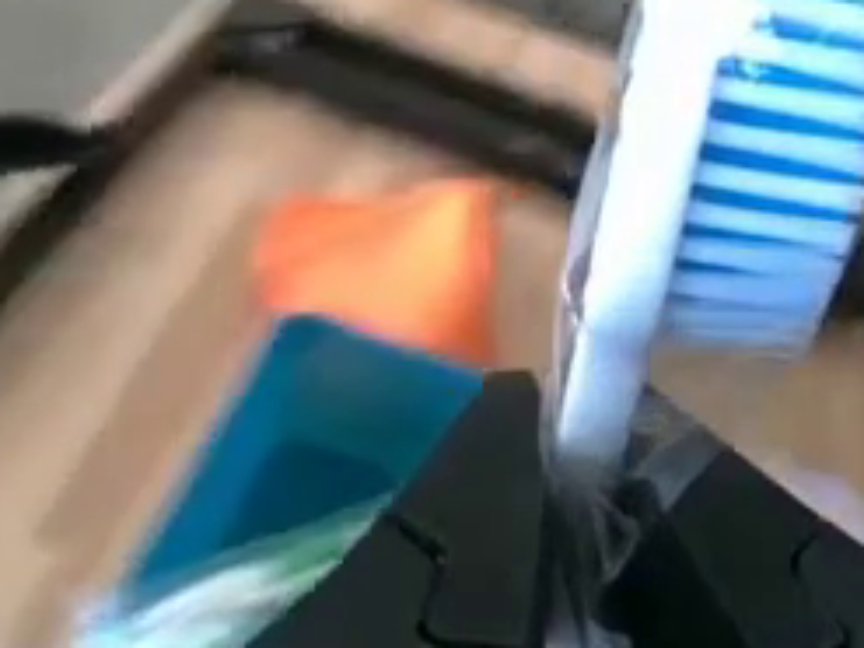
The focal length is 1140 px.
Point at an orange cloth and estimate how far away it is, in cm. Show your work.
Location: (365, 260)
Edges: (257, 273), (494, 273)
Apparent size = 494 − 257 = 237 px
Actual size ≈ 11.7 cm
Depth = focal length × actual size / apparent size = 1140 × 11.7 / 237 = 56.3 cm
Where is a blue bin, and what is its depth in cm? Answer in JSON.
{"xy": [351, 404], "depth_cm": 47.7}
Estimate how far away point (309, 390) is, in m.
0.479
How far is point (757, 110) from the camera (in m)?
0.079
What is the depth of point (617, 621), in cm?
8.6
